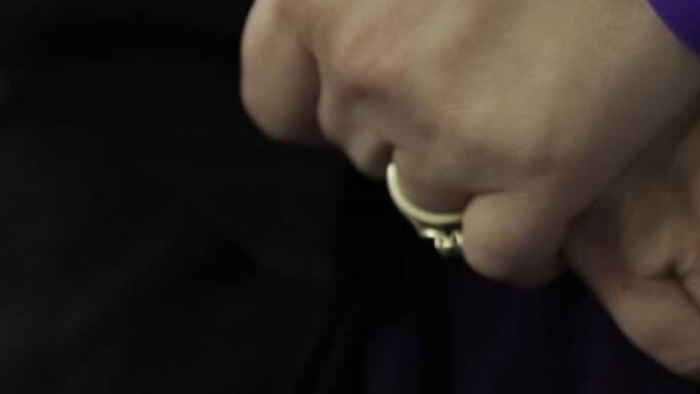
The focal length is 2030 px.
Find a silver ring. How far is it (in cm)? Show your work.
Location: (427, 219)
Opposite edges: (385, 179), (462, 252)
Size in the image = √((462 - 385)² + (252 - 179)²) = 106 px
True size ≈ 1.9 cm
Distance = focal length × true size / size in the image = 2030 × 1.9 / 106 = 36.4 cm
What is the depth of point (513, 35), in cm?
32.9
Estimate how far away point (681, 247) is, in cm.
35.4
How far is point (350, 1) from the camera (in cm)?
33.8
